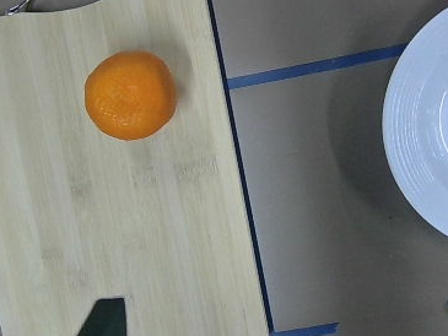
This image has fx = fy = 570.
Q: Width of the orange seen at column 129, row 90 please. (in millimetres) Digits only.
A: 69
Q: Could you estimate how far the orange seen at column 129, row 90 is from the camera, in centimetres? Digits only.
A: 43.1
